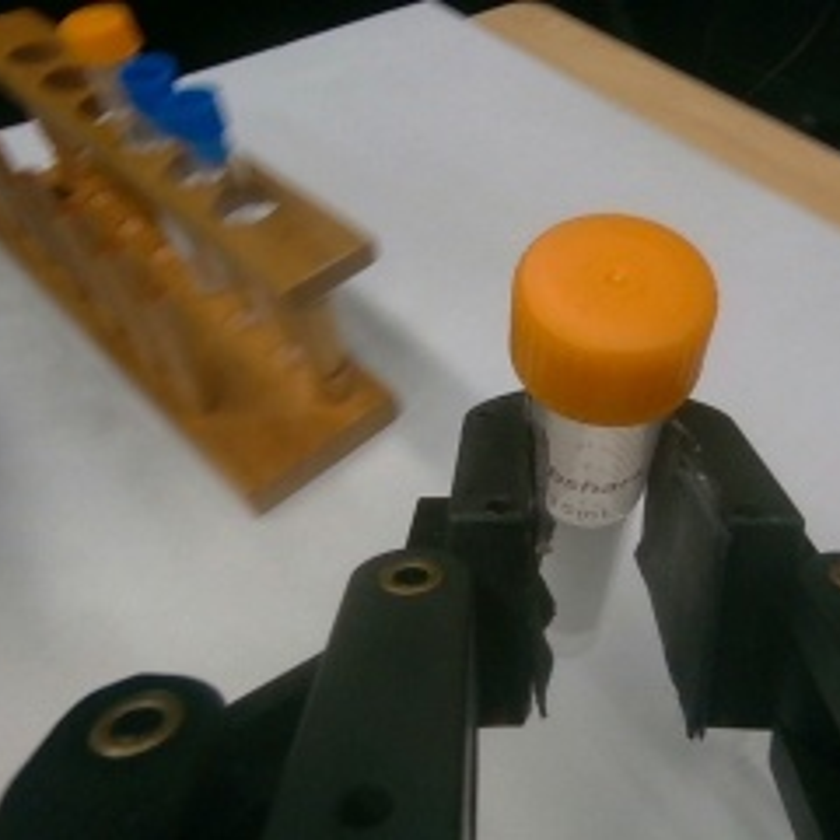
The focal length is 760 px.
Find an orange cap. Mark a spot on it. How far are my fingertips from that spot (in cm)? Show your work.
Where the fingertips would meet: at (576, 463), depth ≈ 11.2 cm
Orange cap: at (614, 281), depth ≈ 6.5 cm
Ahead = object depth − fingertip depth = 6.5 − 11.2 = -4.7 cm
Right of the fingertips ≈ -0.1 cm
Down from the fingertips ≈ -1.8 cm
Total distance = √(ahead² + right² + down²) = √((-4.7)² + (-0.1)² + (-1.8)²) = 5.0 cm
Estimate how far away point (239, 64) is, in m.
0.487
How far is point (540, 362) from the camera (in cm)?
6.5
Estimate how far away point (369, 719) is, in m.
0.053
